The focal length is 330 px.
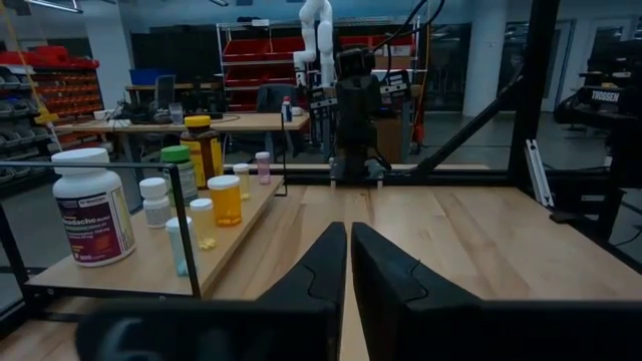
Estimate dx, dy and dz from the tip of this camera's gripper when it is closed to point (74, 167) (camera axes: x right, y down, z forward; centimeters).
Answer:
(-27.6, -3.6, 23.5)

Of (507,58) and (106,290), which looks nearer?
(106,290)

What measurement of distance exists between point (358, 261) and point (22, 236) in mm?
3408

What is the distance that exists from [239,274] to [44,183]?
14.660 ft

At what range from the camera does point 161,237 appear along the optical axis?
44.6cm

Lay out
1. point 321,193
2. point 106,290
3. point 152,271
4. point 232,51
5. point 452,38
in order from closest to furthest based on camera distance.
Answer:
point 106,290
point 152,271
point 321,193
point 232,51
point 452,38

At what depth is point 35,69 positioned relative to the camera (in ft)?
10.623

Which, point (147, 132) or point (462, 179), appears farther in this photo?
point (147, 132)

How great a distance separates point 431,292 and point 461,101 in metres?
5.739

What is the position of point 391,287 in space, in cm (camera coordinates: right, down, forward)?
(1.4, 2.1, 6.7)

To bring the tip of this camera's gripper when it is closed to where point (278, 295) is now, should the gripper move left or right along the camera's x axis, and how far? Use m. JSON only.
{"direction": "left", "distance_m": 0.019}

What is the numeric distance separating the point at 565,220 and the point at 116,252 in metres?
0.683

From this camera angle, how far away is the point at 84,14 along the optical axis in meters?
4.263

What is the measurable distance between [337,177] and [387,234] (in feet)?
0.841

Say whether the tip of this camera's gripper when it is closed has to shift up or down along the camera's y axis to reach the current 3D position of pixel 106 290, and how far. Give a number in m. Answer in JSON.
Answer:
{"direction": "down", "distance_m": 0.093}

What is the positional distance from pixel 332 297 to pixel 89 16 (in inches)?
224.44

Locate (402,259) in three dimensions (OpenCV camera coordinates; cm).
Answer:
(1.9, 1.8, 7.8)

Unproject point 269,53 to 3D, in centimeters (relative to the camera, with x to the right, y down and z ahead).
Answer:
(-72.8, -176.6, 439.2)

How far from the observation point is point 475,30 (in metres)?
4.931

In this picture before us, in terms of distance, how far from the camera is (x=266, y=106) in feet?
10.350

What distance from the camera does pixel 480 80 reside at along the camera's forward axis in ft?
16.725

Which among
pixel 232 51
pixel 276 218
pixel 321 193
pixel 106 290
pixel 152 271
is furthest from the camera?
pixel 232 51

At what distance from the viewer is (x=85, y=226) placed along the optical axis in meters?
0.355

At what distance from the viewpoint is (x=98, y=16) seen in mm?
4300

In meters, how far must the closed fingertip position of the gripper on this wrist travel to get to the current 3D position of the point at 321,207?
0.540

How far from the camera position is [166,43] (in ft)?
14.616

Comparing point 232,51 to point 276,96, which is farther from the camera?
point 232,51
